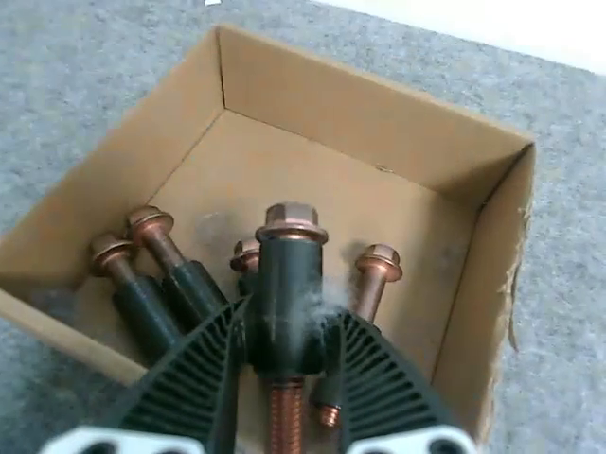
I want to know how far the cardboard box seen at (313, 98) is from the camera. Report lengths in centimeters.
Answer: 20 cm
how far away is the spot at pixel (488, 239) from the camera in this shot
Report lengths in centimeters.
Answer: 18 cm
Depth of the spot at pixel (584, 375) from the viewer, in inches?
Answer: 7 in
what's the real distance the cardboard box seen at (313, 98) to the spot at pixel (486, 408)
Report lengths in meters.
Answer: 0.15 m
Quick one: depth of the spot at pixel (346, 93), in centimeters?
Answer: 20 cm
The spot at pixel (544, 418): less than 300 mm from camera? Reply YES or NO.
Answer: YES
